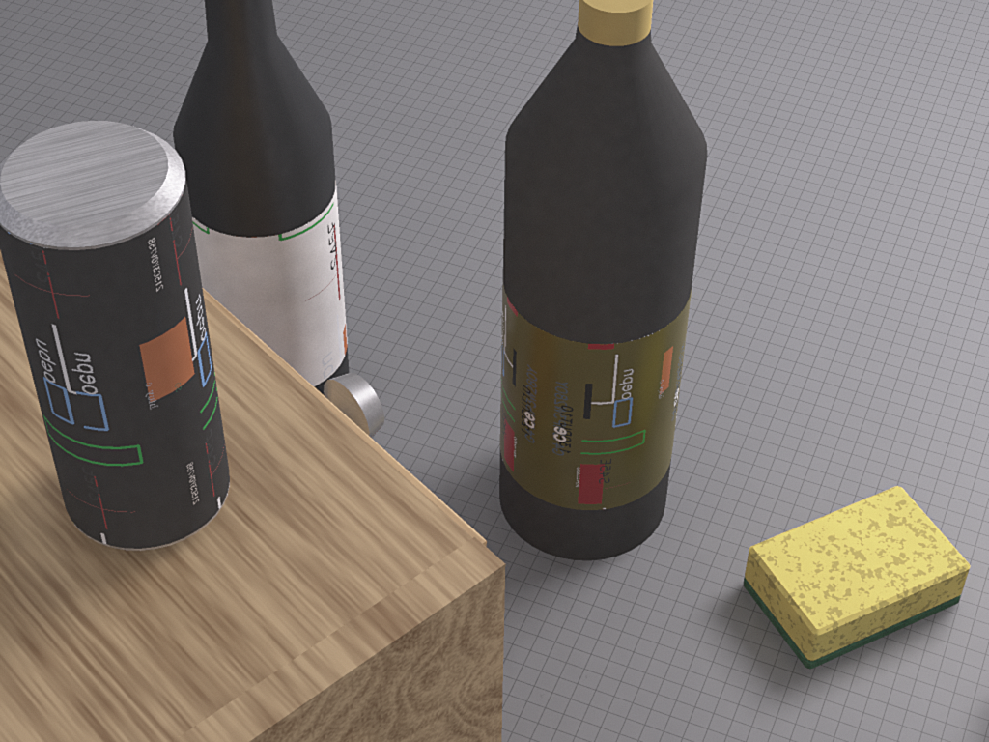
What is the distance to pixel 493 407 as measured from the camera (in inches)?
38.62

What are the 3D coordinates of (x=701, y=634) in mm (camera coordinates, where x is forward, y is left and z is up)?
(874, -102, -130)

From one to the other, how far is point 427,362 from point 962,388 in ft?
0.986

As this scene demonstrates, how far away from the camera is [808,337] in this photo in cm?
102.2

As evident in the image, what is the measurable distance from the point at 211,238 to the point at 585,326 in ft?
0.646

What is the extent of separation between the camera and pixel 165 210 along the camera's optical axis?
0.475m

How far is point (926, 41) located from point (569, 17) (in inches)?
9.77

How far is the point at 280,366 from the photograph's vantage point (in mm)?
618

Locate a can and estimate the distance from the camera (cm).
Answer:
(116, 329), 48.8 cm

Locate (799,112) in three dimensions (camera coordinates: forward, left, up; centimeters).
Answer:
(117.1, -20.1, 17.0)

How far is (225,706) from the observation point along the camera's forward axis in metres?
0.519

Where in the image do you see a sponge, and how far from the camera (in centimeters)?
[854, 576], 86.2 centimeters

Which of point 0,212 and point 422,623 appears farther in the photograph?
point 422,623

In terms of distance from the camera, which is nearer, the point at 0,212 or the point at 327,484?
the point at 0,212

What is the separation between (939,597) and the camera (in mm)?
873

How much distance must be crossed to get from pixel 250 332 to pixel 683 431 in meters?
0.373

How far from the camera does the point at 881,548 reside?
874mm

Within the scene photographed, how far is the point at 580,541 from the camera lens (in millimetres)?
895

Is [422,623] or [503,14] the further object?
[503,14]
